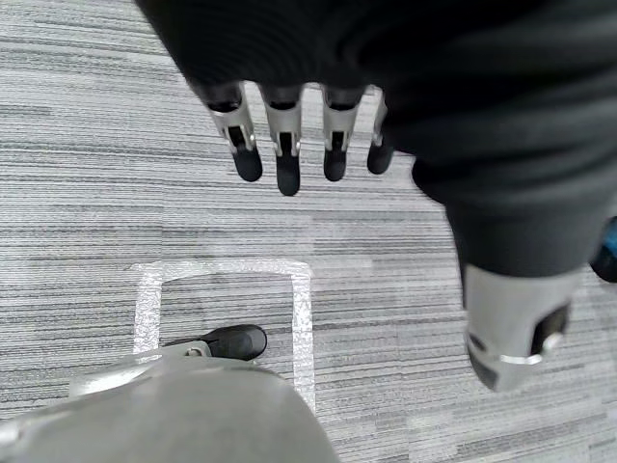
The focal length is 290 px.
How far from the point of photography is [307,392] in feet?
1.843

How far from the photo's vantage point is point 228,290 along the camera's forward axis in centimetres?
56.0

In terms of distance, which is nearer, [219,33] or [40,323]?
[219,33]

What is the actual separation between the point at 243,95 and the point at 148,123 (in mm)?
578

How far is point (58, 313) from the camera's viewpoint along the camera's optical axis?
0.497 meters

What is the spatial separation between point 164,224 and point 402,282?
0.501 metres

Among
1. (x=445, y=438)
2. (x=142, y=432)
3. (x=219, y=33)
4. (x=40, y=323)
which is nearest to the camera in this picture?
(x=219, y=33)

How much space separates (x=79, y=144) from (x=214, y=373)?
577 millimetres

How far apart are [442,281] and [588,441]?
0.545m

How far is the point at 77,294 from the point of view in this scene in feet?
1.664

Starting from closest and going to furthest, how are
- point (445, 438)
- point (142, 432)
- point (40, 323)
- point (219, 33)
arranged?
point (219, 33), point (142, 432), point (40, 323), point (445, 438)

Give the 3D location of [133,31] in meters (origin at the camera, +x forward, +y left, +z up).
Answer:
(0.598, 0.376, 0.425)

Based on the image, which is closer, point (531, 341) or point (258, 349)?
point (531, 341)

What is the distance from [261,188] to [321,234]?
0.157 metres

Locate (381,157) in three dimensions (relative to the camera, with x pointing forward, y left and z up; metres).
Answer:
(0.155, -0.034, 0.043)

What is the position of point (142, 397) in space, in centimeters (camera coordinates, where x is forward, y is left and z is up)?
(16.6, 10.0, -9.0)

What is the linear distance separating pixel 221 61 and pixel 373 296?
59.6 centimetres

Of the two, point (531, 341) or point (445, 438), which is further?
point (445, 438)

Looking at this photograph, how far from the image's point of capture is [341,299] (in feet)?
1.988

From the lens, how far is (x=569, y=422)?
2.268ft

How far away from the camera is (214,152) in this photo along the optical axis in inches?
23.46

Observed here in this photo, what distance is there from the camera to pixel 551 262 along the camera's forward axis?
5.1 cm

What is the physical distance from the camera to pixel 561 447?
2.221 ft
